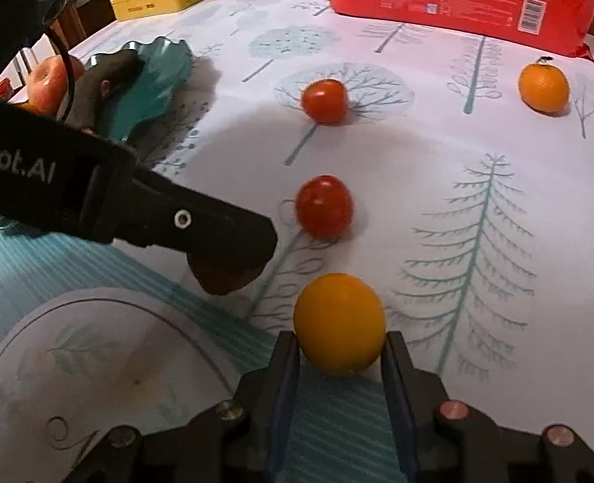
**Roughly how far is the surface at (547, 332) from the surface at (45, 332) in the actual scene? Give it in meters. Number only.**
0.250

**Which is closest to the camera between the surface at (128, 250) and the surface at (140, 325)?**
surface at (140, 325)

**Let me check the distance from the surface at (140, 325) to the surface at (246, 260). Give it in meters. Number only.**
0.075

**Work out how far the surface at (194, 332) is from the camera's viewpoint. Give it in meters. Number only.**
0.150

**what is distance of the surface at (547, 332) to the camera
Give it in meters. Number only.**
0.123

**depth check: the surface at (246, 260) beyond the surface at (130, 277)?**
No

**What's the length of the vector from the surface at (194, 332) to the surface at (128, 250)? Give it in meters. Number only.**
0.067

